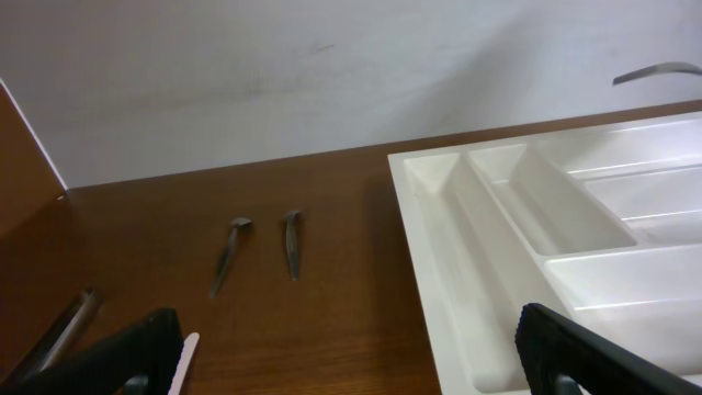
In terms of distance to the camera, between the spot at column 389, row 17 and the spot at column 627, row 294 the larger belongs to the spot at column 389, row 17.
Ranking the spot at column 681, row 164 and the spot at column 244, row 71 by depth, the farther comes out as the spot at column 244, row 71.
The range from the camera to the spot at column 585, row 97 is 59.5 cm.
